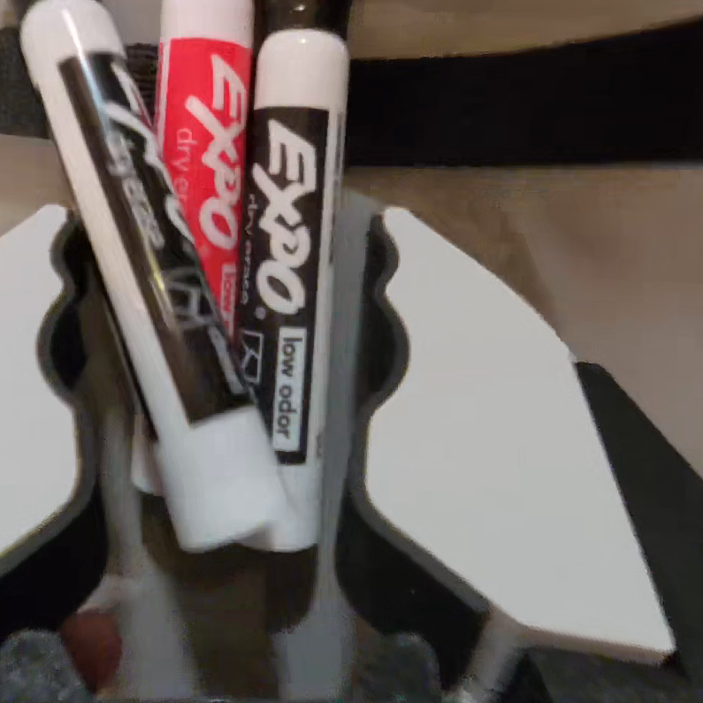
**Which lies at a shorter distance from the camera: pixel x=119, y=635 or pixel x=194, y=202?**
Pixel x=194, y=202.

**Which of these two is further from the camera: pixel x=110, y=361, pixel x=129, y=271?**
Pixel x=110, y=361.

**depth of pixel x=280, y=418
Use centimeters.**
12.5 cm.

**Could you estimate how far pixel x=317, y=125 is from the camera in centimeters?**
12.1 cm.

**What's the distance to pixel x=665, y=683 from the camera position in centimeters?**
6.8 cm.

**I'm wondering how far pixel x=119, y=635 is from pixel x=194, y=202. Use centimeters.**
9.1 cm.

